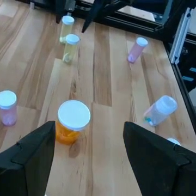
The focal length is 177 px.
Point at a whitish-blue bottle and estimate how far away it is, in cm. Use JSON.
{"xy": [160, 110], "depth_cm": 30.8}
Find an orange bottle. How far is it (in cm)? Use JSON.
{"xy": [73, 122], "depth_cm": 23.4}
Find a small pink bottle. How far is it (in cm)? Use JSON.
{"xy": [6, 106], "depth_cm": 23.2}
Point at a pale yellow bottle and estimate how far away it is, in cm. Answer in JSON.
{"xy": [70, 48], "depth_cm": 36.2}
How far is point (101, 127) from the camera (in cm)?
31.6
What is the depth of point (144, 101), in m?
0.377
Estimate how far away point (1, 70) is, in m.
0.339
